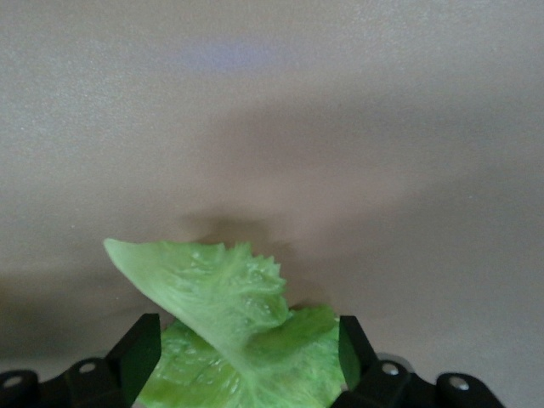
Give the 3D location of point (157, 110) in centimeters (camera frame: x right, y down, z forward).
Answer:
(-5.0, -4.1, 14.1)

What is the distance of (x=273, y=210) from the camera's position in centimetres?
15.7

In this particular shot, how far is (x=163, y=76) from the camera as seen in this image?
13.8 cm

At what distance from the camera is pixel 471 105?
0.151 m

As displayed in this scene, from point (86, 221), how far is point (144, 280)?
0.063 m

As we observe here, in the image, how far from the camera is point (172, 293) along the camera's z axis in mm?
115

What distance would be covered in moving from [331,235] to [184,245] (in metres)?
0.073

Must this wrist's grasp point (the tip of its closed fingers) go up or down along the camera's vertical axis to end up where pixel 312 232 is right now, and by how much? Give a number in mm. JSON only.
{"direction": "up", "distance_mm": 46}

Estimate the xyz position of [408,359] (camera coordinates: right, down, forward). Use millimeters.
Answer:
(77, 88, 186)

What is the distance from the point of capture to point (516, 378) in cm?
19.6

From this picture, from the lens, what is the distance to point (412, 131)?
152 millimetres

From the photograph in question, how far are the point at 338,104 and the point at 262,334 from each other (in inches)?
4.30

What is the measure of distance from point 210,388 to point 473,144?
0.571 ft

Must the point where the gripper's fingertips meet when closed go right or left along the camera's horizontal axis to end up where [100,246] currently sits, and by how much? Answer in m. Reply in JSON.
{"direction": "left", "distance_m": 0.071}

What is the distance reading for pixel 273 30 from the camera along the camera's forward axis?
0.447ft

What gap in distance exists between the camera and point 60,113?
139 mm

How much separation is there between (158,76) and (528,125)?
0.562ft

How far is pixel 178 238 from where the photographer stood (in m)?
0.157

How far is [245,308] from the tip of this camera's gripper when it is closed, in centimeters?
3.0

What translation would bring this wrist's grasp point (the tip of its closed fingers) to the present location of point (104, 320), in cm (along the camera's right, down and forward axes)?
(-7.5, -0.2, 0.2)

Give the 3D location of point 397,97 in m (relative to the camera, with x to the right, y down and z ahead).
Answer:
(0.055, -0.049, 0.147)

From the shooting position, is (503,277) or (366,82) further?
(503,277)

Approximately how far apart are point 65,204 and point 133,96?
0.194ft

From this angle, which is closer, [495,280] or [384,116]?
[384,116]
